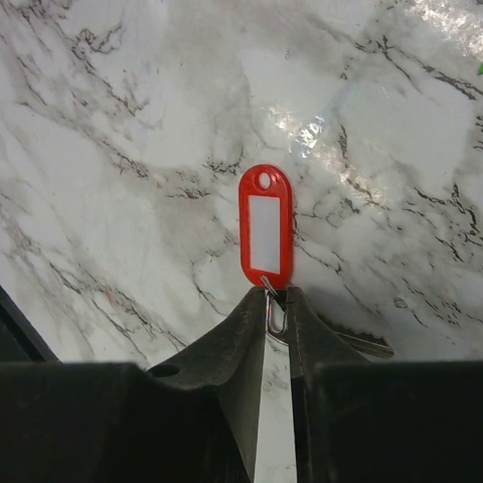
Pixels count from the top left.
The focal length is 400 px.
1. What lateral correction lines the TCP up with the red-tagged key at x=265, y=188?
0.4 centimeters to the left
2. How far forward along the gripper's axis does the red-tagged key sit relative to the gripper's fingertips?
roughly 3.0 centimeters
